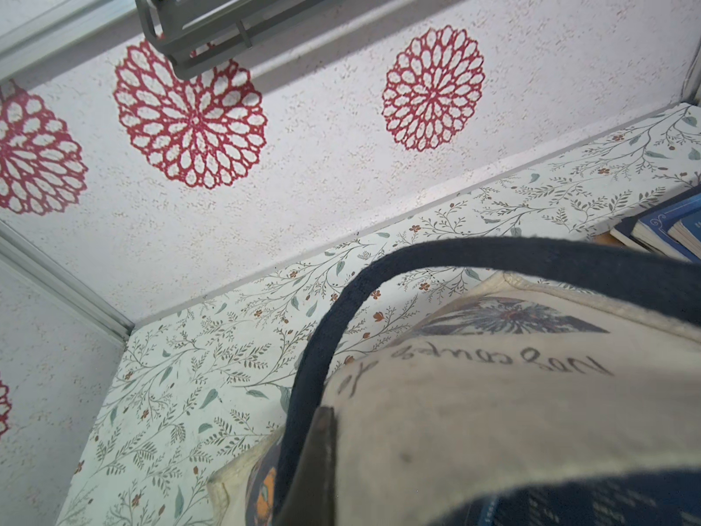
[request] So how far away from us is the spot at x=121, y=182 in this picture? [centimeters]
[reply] Depth: 45.7 cm.
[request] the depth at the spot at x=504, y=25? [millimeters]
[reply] 426 mm or so.
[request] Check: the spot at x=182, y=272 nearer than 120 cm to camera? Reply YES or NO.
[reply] YES
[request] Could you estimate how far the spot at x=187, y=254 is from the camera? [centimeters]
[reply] 56.5 cm from the camera.
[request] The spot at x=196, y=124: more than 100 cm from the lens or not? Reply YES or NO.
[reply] NO
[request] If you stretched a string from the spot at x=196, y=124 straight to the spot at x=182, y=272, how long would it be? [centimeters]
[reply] Somewhere around 28.5 cm.
